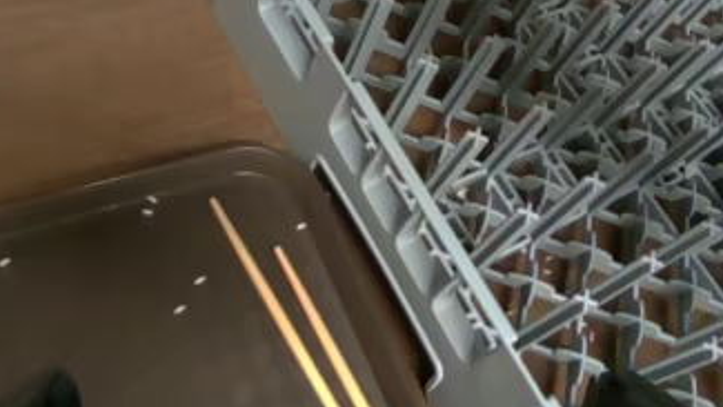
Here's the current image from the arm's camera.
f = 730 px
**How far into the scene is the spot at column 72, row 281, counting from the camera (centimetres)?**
40.0 centimetres, roughly.

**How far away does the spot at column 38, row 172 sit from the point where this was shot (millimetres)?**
Roughly 426 millimetres from the viewpoint.

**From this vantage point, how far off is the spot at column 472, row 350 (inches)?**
Roughly 14.9 inches.

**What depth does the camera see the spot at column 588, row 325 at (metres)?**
0.476 metres.

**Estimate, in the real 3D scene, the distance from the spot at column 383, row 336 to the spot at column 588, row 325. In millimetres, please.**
That's roughly 143 millimetres.

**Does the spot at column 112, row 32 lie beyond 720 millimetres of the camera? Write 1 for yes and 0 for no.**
0

